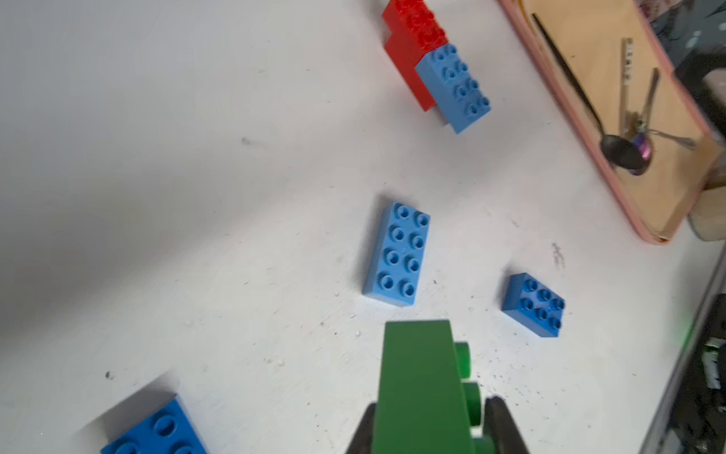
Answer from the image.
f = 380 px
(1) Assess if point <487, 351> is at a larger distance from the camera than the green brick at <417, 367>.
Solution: Yes.
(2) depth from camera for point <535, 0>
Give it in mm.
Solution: 406 millimeters.
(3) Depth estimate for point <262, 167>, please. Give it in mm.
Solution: 268 millimeters.
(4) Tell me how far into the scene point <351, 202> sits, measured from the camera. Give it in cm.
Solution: 28.4 centimeters.
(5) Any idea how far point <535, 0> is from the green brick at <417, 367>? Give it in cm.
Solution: 46.4 centimeters.
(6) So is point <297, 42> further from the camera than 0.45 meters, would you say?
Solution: No.
